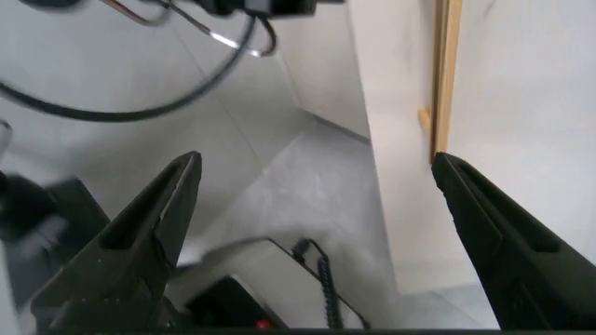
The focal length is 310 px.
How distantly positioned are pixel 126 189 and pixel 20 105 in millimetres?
286

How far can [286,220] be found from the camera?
0.915m

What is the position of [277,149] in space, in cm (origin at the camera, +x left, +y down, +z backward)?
(6.6, -6.0, -105.9)

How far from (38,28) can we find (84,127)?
204 millimetres

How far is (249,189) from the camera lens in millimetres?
1031

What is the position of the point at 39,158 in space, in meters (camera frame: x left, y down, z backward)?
(0.544, -0.017, -0.644)

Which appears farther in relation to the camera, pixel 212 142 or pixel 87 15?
pixel 212 142

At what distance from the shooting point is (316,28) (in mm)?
574

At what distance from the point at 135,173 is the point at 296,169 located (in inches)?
18.55

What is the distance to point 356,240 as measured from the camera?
809 mm

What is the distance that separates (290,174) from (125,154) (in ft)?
1.569

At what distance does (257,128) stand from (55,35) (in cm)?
53.0

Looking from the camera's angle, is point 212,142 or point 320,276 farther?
point 212,142

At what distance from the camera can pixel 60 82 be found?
59.7cm

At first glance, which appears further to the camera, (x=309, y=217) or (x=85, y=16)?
(x=309, y=217)

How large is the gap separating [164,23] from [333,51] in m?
0.379

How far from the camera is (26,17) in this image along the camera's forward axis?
52.6 cm

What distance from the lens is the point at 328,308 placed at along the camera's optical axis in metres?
0.501

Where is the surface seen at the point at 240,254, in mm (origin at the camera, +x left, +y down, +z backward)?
(114, 181, -630)

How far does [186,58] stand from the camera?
0.726 meters

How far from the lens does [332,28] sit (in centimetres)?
54.1
